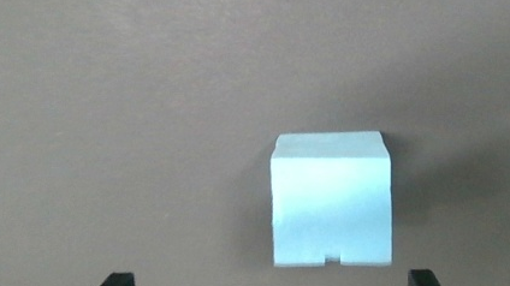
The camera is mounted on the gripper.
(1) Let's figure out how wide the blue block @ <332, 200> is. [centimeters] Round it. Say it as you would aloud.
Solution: six centimetres
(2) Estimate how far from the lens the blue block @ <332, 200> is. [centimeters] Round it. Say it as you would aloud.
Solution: twenty-three centimetres
